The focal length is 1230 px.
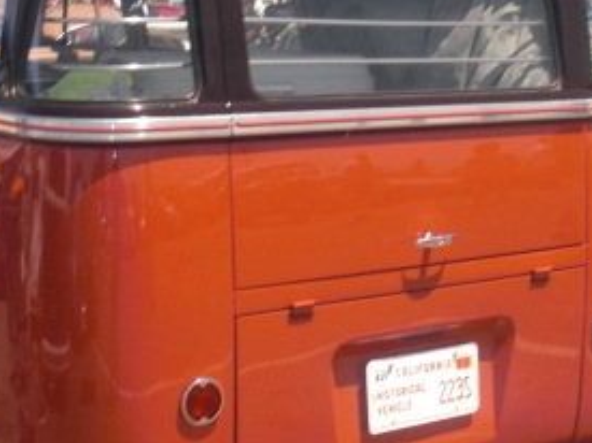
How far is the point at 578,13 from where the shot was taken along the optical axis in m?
3.54

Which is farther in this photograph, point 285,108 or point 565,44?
point 565,44

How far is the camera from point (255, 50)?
3.03 meters

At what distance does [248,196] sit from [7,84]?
25.0 inches

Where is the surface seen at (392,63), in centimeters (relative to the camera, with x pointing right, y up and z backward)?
(26, 43, -331)

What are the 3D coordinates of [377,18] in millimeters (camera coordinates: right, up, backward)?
(222, 552, -3326)

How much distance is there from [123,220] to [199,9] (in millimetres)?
547

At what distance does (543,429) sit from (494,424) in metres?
0.20

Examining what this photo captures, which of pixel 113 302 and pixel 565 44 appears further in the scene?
pixel 565 44

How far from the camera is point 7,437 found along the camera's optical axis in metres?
3.05

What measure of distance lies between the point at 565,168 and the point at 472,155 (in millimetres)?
336

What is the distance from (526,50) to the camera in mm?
3505

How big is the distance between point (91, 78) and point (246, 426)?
35.9 inches

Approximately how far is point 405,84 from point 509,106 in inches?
11.5

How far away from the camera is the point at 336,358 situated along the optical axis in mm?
3132

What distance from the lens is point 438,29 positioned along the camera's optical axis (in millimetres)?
3412

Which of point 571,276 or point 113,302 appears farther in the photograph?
point 571,276

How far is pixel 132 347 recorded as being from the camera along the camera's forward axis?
9.24 feet

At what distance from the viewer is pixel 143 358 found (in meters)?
2.83

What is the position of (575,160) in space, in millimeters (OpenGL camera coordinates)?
(795, 174, -3463)

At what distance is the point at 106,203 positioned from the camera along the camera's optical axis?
108 inches
